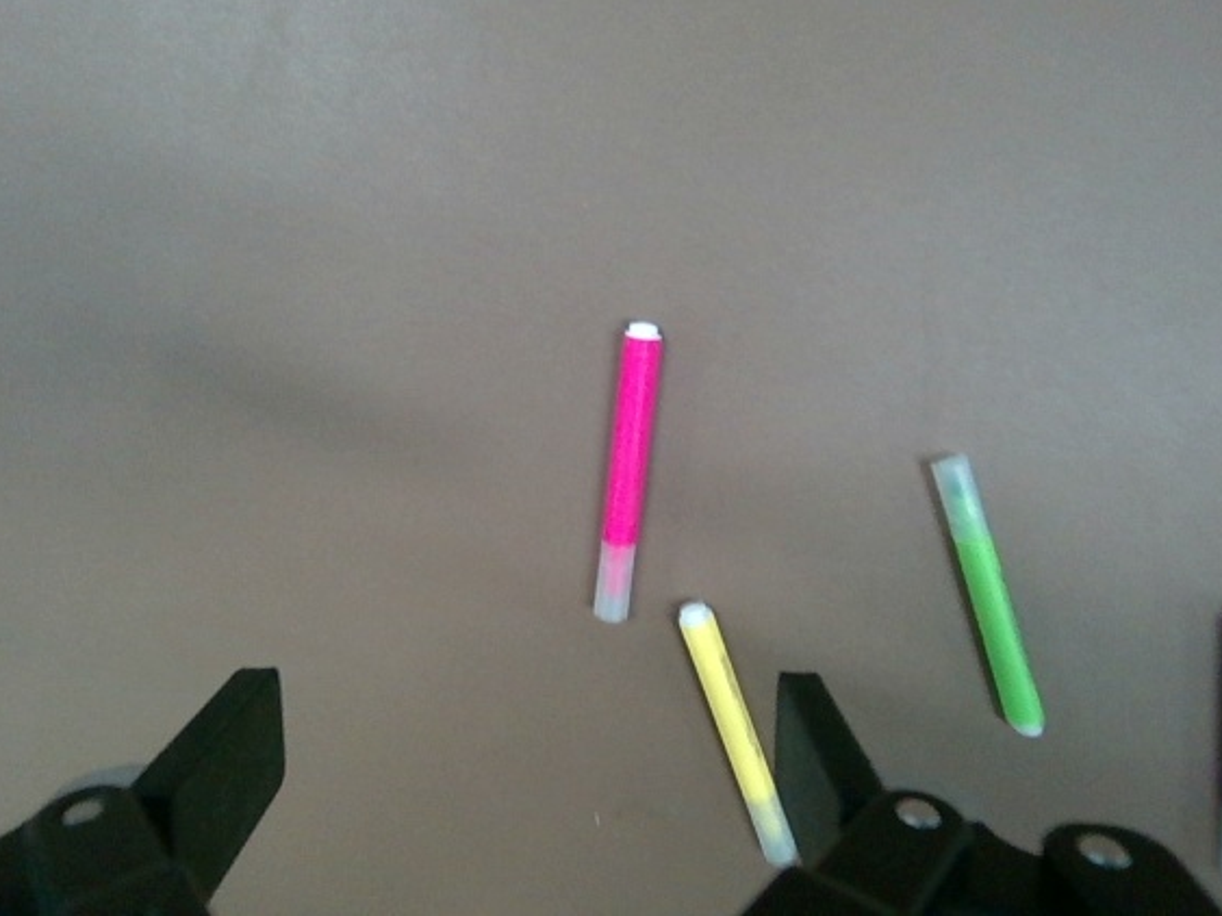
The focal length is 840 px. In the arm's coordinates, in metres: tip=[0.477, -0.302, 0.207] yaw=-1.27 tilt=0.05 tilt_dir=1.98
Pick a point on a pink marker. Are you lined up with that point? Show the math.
Pink marker: pixel (630, 463)
Spot straight below the gripper: (586, 498)
Error right in the picture ~ 0.020 m
Error up in the picture ~ 0.018 m
Picture right, in the arm's axes = (cos(yaw), sin(yaw)) = (cos(-1.27), sin(-1.27)) = (0.296, -0.955)
Picture up, in the arm's axes = (-sin(yaw), cos(yaw)) = (0.955, 0.296)
Move = error right * picture right + error up * picture up = 0.020 * (0.296, -0.955) + 0.018 * (0.955, 0.296) = (0.023, -0.014) m
Goal = tip + move = (0.477, -0.302) + (0.023, -0.014) = (0.500, -0.316) m
Distance to move = sqrt(0.023**2 + (-0.014)**2) = 0.027 m
Lined up (within 0.02 m)? 0.027 >= 0.02, so no
